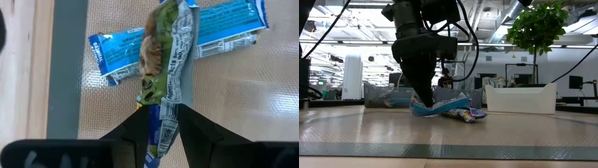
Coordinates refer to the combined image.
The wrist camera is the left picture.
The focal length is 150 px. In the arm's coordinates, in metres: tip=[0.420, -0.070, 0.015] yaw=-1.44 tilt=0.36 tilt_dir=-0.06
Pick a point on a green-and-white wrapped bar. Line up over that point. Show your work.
Green-and-white wrapped bar: pixel (166, 79)
Going straight down, the gripper lands at: (164, 112)
Offset right in the picture ~ 0.000 m
Offset up in the picture ~ 0.023 m
Picture right, in the arm's axes = (cos(yaw), sin(yaw)) = (cos(-1.44), sin(-1.44)) = (0.130, -0.991)
Picture up, in the arm's axes = (-sin(yaw), cos(yaw)) = (0.991, 0.130)
Move = offset right * picture right + offset up * picture up = 0.000 * (0.130, -0.991) + 0.023 * (0.991, 0.130) = (0.023, 0.003) m
Goal = tip + move = (0.420, -0.070) + (0.023, 0.003) = (0.443, -0.067) m
Distance to move = sqrt(0.023**2 + 0.003**2) = 0.023 m
Already lined up (within 0.02 m)? 0.023 >= 0.02, so no
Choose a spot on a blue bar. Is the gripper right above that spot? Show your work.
Blue bar: pixel (222, 26)
Going straight down, the gripper lands at: (164, 112)
Offset right in the picture ~ 0.042 m
Offset up in the picture ~ 0.062 m
Picture right, in the arm's axes = (cos(yaw), sin(yaw)) = (cos(-1.44), sin(-1.44)) = (0.130, -0.991)
Picture up, in the arm's axes = (-sin(yaw), cos(yaw)) = (0.991, 0.130)
Move = offset right * picture right + offset up * picture up = 0.042 * (0.130, -0.991) + 0.062 * (0.991, 0.130) = (0.067, -0.034) m
Goal = tip + move = (0.420, -0.070) + (0.067, -0.034) = (0.487, -0.104) m
Distance to move = sqrt(0.067**2 + (-0.034)**2) = 0.075 m
Lined up (within 0.02 m)? 0.075 >= 0.02, so no
